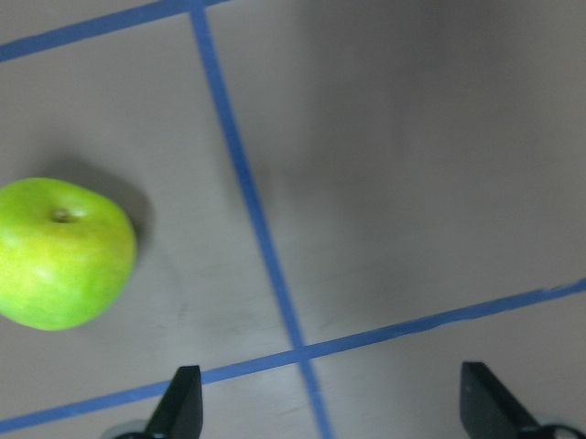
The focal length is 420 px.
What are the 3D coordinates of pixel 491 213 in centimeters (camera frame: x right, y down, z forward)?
(12.9, -0.5, 28.0)

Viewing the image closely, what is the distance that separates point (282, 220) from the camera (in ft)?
0.907

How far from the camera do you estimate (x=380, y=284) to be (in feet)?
0.941

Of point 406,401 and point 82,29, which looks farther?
point 406,401

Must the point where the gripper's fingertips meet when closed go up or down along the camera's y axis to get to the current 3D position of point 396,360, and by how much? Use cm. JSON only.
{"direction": "down", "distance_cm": 4.1}

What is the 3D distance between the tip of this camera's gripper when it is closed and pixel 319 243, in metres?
0.127

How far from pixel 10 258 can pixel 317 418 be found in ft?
0.727

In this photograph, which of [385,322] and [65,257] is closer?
[65,257]

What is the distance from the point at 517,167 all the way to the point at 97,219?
26.1 cm

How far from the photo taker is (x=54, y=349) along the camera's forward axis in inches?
11.39

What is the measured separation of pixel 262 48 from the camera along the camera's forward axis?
0.839 feet

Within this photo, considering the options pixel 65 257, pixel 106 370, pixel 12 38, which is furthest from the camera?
pixel 106 370

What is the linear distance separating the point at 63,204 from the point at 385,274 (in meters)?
0.202

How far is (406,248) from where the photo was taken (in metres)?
0.282

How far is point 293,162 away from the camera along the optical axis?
269 mm

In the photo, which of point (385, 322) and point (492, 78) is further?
point (385, 322)

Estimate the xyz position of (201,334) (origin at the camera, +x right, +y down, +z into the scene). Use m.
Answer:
(-0.064, 0.077, 0.290)

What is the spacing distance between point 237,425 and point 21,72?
0.271m

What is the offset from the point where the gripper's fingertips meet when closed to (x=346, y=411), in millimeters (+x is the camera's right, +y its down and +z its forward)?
(24, 79, 144)

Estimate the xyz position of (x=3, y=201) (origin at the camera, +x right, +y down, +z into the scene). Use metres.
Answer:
(-0.157, -0.011, 0.228)

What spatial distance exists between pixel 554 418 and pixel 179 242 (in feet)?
0.980

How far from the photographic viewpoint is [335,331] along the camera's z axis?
0.293m

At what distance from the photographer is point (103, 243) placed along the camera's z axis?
0.239 metres

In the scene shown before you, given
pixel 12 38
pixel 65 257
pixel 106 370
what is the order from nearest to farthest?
pixel 65 257 → pixel 12 38 → pixel 106 370

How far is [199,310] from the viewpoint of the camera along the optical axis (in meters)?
0.287

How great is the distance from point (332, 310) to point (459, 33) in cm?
19.3

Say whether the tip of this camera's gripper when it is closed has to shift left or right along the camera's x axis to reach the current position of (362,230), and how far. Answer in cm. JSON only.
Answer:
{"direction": "right", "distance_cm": 3.1}
